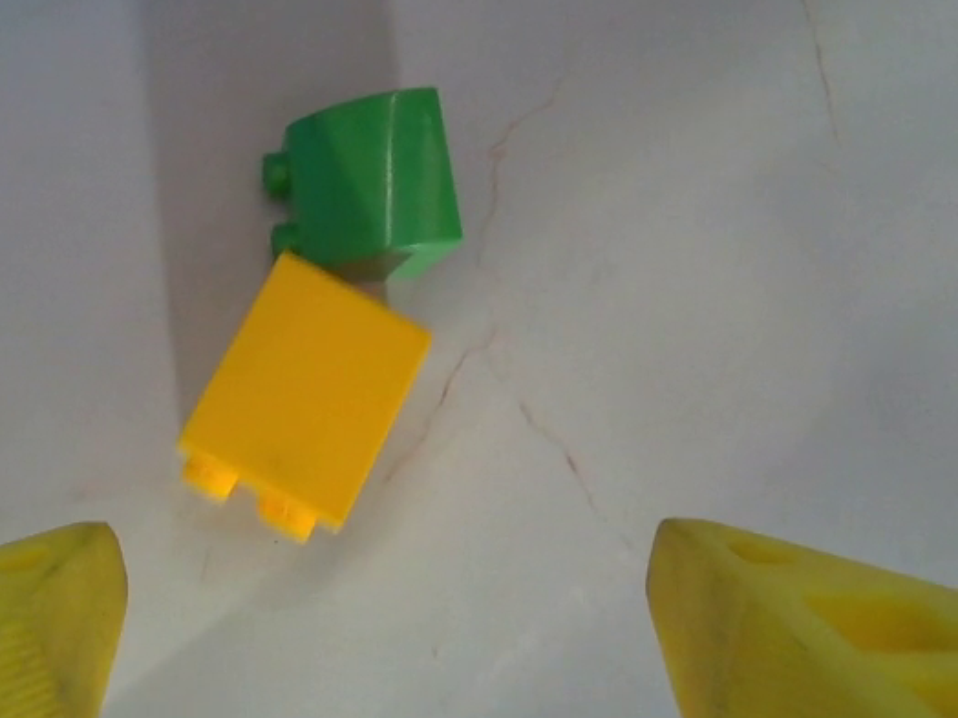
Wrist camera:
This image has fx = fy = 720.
If the image is split into two equal columns numbered 0 and 1 from the left, which holds the yellow brick located at 293,415, column 0 or column 1? Format: JSON
Answer:
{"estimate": "column 0"}
A caption banner slides in from one edge of the photo. From which edge, top or bottom, must it come to cover the yellow brick located at 293,415 before the green lego located at 362,178? Format: JSON
Answer:
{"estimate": "bottom"}
If the robot collected items in top-down order as shown in the photo, which of the yellow brick located at 293,415 or the green lego located at 362,178 would be collected earlier? Format: JSON
Answer:
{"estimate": "the green lego"}
Which way, right or left, should the robot turn its wrist to bring the yellow brick located at 293,415 to the middle of the picture? Format: JSON
Answer:
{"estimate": "left"}
